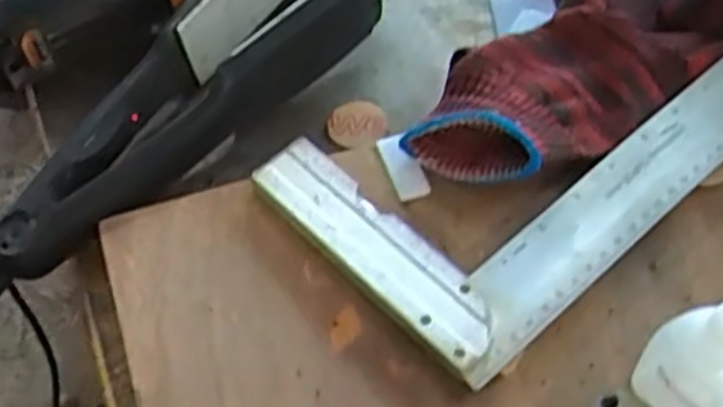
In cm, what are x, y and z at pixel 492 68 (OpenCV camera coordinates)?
(6.9, -7.1, 46.4)

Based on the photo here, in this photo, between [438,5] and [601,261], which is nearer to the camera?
[601,261]

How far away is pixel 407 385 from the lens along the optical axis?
380mm

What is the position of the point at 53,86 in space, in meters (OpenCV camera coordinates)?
(-0.173, -0.066, 0.493)

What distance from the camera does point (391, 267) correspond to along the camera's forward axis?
1.313ft

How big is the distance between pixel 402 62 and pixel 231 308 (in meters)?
0.20

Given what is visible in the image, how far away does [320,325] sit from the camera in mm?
397

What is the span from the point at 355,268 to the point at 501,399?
86mm

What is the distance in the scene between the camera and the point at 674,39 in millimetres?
481

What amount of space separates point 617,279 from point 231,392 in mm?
179

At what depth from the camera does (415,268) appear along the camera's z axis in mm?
399

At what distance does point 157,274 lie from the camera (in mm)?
412

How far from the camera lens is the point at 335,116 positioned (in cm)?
49.1

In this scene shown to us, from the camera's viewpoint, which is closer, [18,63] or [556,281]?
[556,281]

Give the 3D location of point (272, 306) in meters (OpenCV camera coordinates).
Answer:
(-0.040, 0.047, 0.403)

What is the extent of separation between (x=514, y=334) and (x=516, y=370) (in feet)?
0.06

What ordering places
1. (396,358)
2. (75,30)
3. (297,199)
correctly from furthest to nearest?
(75,30) → (297,199) → (396,358)

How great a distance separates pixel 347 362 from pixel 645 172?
0.17 metres

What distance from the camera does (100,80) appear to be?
1.659 ft

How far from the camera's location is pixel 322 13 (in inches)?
18.72

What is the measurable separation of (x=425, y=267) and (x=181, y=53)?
0.614 ft

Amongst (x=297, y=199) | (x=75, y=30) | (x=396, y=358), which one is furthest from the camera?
(x=75, y=30)

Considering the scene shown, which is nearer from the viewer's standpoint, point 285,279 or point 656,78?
point 285,279
